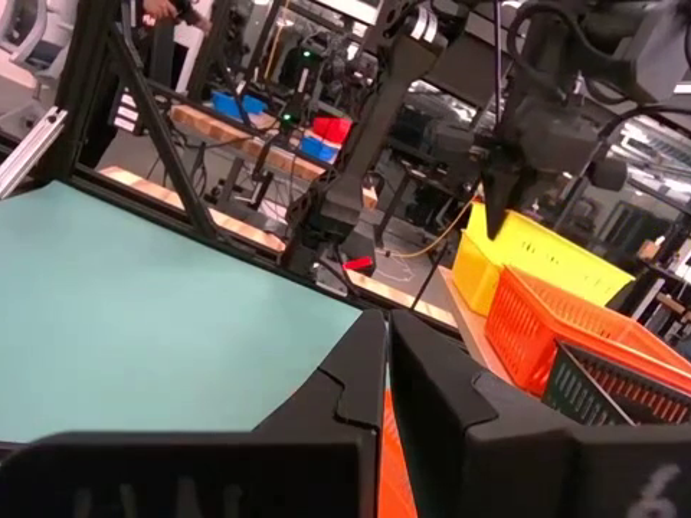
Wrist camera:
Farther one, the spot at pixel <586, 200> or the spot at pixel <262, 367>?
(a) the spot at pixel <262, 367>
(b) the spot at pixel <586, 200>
(b) the spot at pixel <586, 200>
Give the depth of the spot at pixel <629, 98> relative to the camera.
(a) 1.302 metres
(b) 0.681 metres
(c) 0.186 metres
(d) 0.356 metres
(d) 0.356 metres
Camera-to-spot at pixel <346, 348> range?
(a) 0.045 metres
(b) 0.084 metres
(b) 0.084 metres
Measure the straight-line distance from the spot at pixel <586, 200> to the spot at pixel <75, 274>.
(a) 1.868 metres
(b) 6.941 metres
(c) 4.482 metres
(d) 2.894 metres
(c) 4.482 metres
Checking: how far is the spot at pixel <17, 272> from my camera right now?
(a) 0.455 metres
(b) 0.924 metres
(a) 0.455 metres
